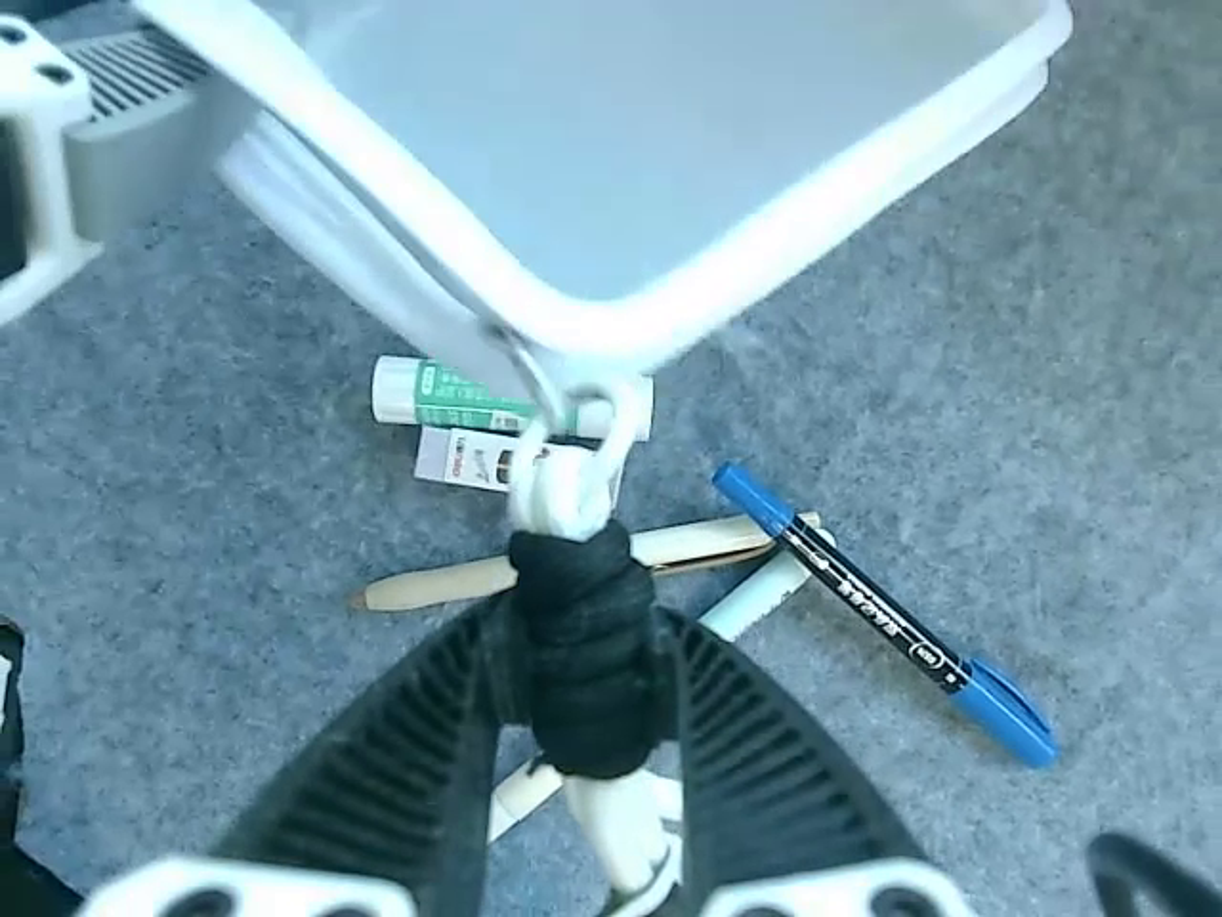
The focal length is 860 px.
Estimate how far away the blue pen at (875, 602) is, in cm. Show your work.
True size ≈ 14.1 cm
Edges: (718, 470), (1054, 753)
Apparent size = √((1054 - 718)² + (753 - 470)²) = 439 px
Depth = focal length · true size / apparent size = 860 · 14.1 / 439 = 27.6 cm
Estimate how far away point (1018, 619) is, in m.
0.281
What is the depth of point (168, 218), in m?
0.266
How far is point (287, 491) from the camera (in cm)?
26.7
